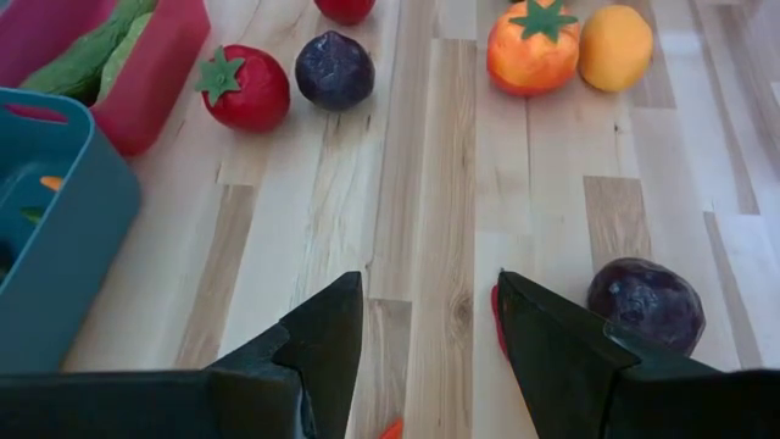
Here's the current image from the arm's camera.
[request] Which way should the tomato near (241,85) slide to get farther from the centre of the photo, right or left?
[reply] Left
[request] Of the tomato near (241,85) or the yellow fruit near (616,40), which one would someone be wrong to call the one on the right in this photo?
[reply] The tomato
